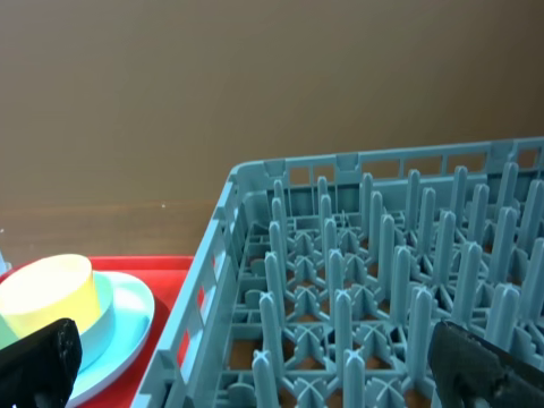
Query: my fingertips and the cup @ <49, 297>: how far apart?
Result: around 25.0 cm
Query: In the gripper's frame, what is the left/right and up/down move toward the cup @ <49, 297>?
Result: left 16.1 cm and down 11.4 cm
